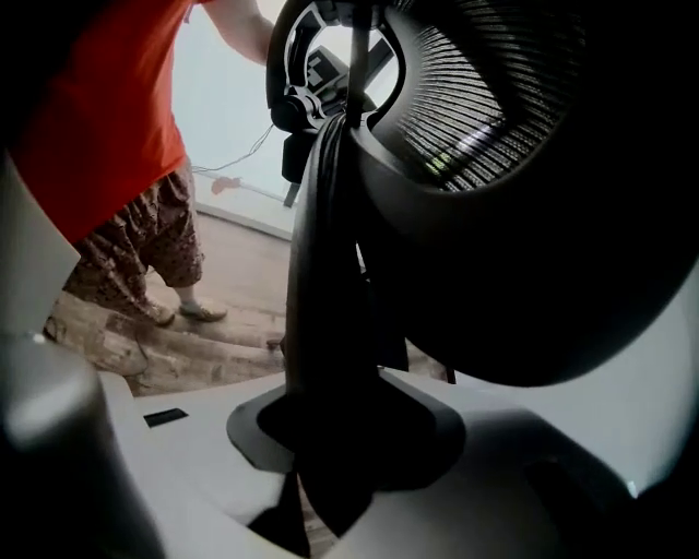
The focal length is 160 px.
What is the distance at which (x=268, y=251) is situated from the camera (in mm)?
1098

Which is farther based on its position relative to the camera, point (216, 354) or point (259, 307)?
point (259, 307)

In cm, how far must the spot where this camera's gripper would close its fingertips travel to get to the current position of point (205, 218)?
138.8

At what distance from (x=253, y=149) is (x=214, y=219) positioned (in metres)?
0.643

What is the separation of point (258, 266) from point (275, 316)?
351 mm

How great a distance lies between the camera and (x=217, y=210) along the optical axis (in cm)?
95.3

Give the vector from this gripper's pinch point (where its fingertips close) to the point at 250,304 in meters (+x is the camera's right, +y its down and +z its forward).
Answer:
(-0.576, 0.092, 0.769)

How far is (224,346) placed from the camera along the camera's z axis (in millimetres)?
692

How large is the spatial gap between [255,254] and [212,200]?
1.864ft

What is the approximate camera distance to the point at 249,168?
1.061 metres

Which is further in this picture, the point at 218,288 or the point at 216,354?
the point at 218,288

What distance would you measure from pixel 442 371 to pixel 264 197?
8.106ft

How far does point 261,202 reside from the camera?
1156 millimetres

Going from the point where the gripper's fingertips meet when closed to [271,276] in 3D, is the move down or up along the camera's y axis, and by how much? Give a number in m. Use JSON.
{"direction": "up", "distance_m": 0.070}

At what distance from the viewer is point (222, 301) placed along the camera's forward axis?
30.82 inches

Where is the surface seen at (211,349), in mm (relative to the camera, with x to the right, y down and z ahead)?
(-698, 355, 646)

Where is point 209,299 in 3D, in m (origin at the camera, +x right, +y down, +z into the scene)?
(-0.750, 0.108, 0.716)

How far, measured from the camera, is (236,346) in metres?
0.729

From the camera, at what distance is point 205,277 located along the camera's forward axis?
776 mm

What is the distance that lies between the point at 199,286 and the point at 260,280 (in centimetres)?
36.7

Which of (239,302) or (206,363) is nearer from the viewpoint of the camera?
(206,363)

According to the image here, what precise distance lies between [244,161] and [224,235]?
65.6 cm

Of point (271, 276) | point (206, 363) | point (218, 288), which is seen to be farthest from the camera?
point (271, 276)

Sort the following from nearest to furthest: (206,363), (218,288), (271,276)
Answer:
(206,363)
(218,288)
(271,276)

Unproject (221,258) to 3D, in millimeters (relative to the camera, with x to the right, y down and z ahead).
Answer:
(-811, -133, 878)

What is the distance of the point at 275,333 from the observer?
2.907 ft
